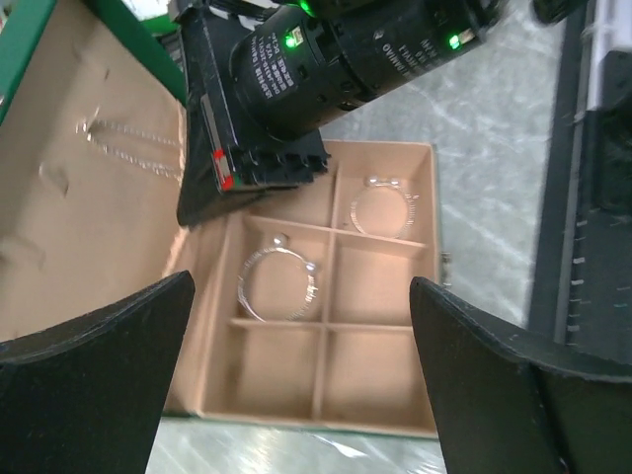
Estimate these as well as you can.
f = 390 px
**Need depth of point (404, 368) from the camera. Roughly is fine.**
32 cm

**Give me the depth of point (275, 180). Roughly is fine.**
20 cm

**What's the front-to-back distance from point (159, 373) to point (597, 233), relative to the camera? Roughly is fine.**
23 cm

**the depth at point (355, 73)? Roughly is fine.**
16 cm

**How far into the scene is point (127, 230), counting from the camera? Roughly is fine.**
24 cm

